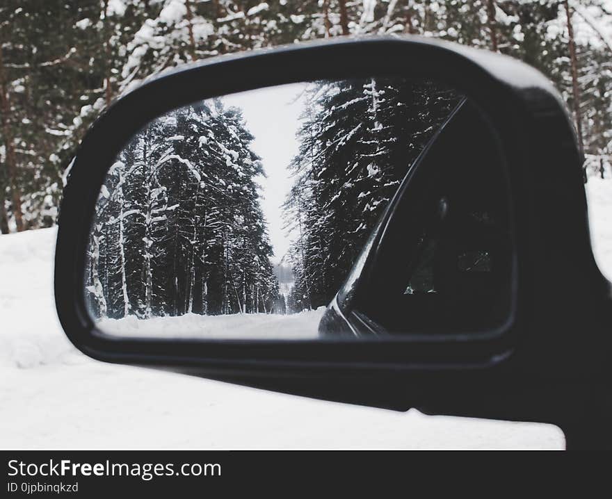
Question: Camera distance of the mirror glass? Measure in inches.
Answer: about 15.0 inches

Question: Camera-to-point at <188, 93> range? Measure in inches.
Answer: about 15.5 inches

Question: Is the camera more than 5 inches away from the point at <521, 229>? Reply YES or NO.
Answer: YES

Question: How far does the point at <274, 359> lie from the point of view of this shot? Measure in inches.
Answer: about 13.1 inches

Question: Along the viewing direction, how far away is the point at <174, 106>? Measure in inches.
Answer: about 15.8 inches

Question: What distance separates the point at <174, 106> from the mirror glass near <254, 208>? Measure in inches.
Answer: about 2.3 inches

